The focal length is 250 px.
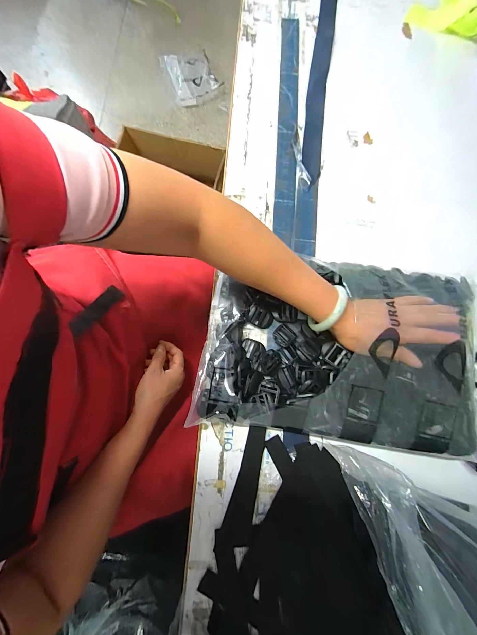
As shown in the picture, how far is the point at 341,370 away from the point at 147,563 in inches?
25.93

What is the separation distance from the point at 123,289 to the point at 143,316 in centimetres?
5.6

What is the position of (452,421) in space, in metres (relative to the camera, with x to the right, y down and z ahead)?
(0.276, 0.135, 0.304)

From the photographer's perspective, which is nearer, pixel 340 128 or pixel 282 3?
pixel 340 128

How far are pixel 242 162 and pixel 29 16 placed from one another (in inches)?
90.82

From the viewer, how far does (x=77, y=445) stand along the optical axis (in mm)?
324

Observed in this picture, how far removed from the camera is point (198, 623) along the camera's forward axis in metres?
0.290

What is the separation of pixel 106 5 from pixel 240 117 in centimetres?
191.5

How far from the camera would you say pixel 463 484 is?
32.1 centimetres

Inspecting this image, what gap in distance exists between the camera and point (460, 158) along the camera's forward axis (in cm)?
51.1

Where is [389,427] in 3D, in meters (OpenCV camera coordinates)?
(0.204, 0.149, 0.321)

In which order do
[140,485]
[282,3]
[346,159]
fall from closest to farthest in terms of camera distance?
[140,485] < [346,159] < [282,3]

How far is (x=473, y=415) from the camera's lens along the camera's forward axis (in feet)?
1.068

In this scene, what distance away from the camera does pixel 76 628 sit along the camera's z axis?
511mm

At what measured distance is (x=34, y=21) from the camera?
5.291 ft

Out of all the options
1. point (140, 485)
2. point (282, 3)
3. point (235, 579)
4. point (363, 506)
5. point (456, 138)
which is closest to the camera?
point (363, 506)

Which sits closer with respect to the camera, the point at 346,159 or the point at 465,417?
the point at 465,417

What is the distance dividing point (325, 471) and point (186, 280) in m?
0.376

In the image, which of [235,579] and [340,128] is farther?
[340,128]

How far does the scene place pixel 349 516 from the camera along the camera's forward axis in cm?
28.1

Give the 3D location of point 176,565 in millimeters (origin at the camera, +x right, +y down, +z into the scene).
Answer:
(-145, 584, 567)

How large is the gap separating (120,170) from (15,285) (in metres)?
0.121

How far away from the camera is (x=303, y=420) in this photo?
330mm
